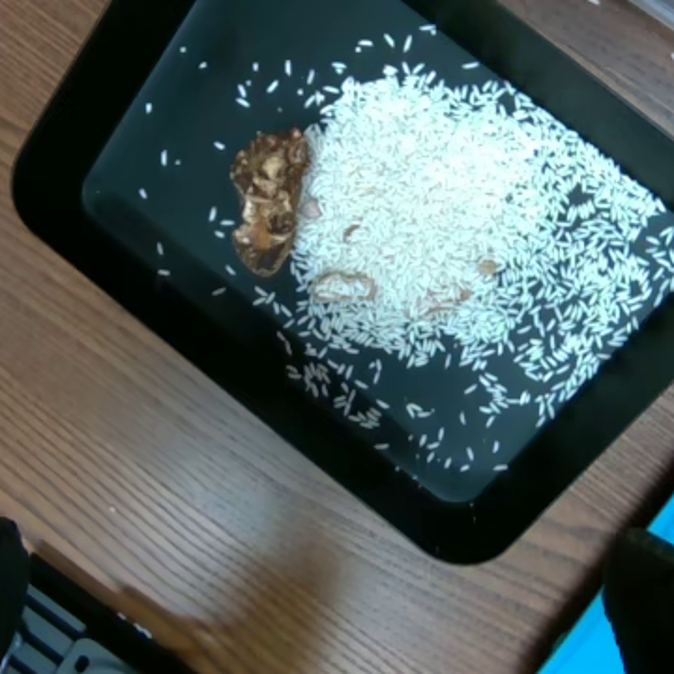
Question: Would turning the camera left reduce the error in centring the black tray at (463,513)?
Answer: No

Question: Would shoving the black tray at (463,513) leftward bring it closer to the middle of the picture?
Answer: Yes

